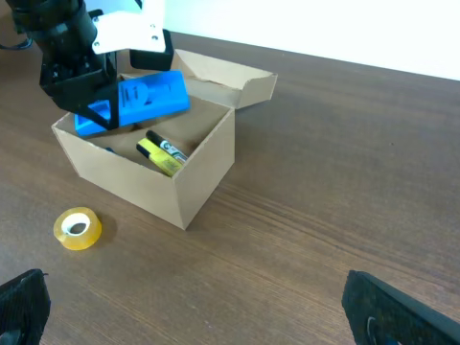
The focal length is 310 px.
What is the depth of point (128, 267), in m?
0.37
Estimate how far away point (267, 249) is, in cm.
37.0
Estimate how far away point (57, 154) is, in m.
0.51
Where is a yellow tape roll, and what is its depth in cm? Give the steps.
Location: (77, 240)
Endpoints: (61, 243), (94, 214)
Apparent size = √((94 - 61)² + (243 - 214)²) = 44 px
Real size ≈ 5.2 cm
Distance from the camera = focal length · real size / apparent size = 310 · 5.2 / 44 = 36.6 cm
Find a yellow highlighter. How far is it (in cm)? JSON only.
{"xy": [159, 157], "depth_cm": 46.7}
